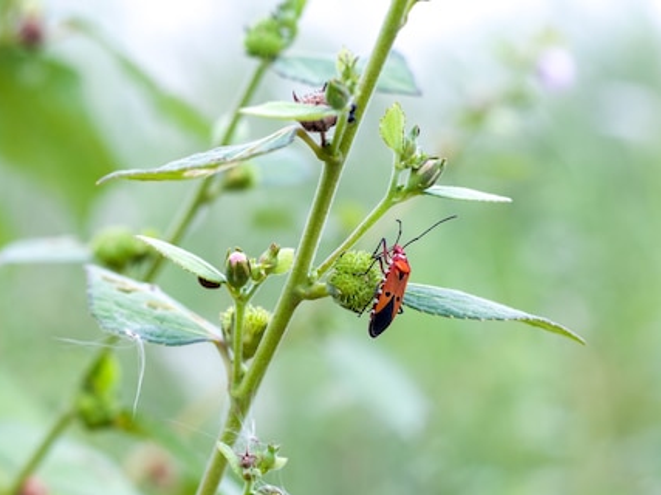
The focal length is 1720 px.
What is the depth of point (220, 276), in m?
0.244
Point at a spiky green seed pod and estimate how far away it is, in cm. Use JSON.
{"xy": [355, 280], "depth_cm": 24.0}
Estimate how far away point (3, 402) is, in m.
0.463
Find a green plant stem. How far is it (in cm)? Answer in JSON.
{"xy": [146, 276], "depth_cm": 33.1}
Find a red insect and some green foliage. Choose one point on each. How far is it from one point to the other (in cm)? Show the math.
Red insect: pixel (392, 280), depth: about 25.6 cm
Green foliage: pixel (211, 160), depth: about 23.7 cm
Offset in the image plane: about 3.1 cm
Depth offset = 25.6 - 23.7 = 1.9 cm
Distance = sqrt(offset in the image plane^2 + depth offset^2) = sqrt(3.1^2 + 1.9^2) = 3.6 cm
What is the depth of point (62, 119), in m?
0.495
